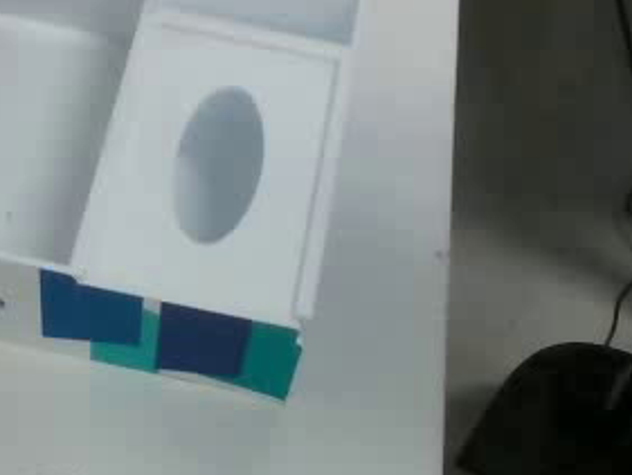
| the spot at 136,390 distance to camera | 0.646 m |
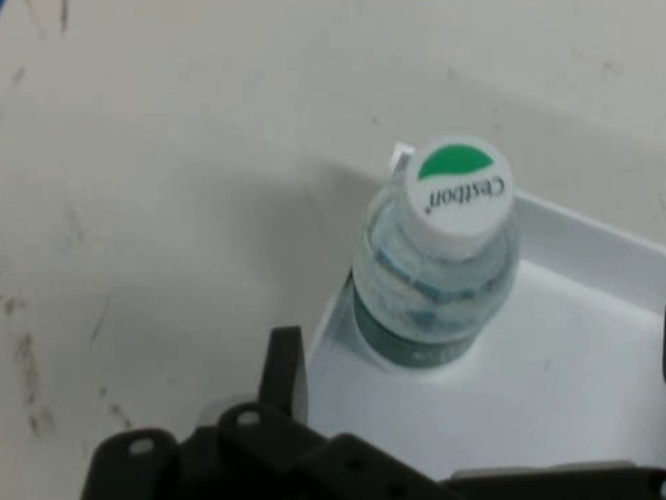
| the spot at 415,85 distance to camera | 0.429 m |
